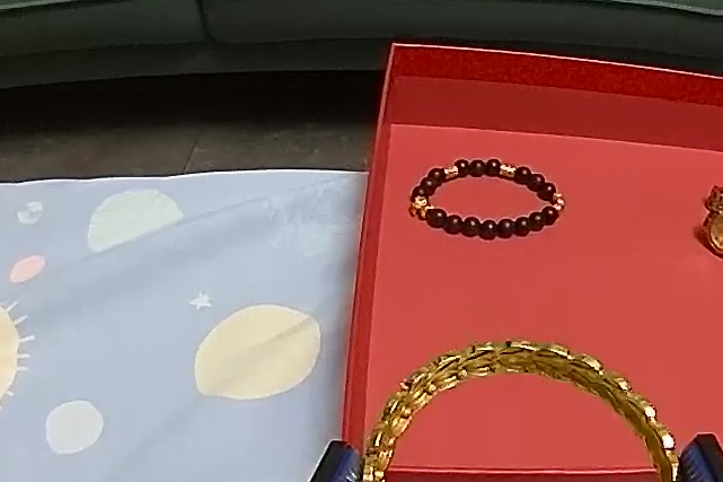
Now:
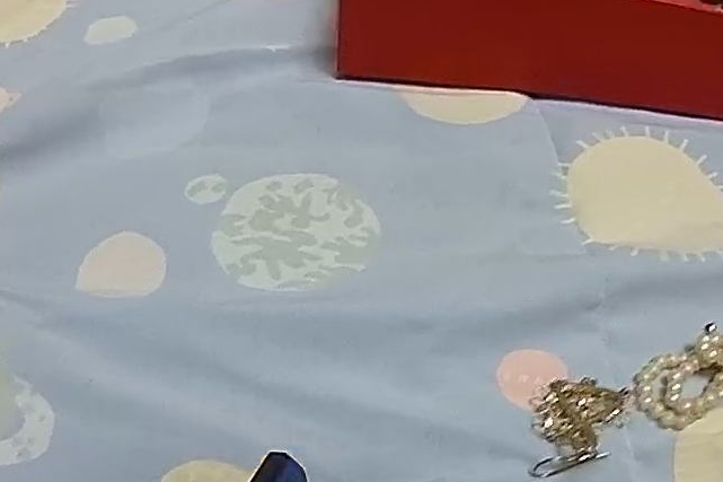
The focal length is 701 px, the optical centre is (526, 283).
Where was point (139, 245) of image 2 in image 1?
out of view
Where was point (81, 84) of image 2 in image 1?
out of view
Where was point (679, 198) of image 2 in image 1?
out of view
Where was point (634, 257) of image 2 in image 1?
out of view
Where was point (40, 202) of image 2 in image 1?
out of view
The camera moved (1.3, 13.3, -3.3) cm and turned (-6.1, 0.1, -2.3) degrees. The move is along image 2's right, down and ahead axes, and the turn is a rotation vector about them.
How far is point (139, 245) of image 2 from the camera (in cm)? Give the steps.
In image 1: out of view, so can't triangulate
Estimated depth ≈ 18.9 cm
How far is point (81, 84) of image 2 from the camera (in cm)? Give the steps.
In image 1: out of view, so can't triangulate
Estimated depth ≈ 22.6 cm
